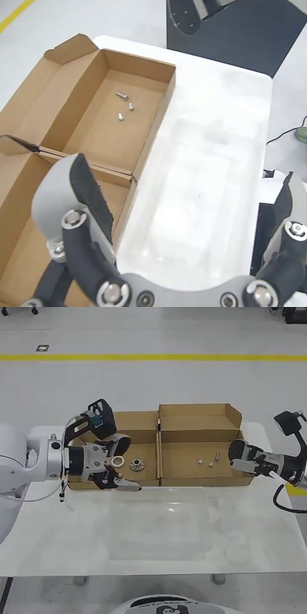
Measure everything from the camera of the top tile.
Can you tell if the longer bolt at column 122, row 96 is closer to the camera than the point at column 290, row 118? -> yes
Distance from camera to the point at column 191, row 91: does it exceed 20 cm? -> yes
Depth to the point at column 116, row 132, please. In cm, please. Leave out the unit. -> 53.4
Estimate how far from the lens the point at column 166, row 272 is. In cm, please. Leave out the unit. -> 38.3
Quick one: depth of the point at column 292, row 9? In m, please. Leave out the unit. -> 0.844
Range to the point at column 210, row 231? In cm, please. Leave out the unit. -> 40.7
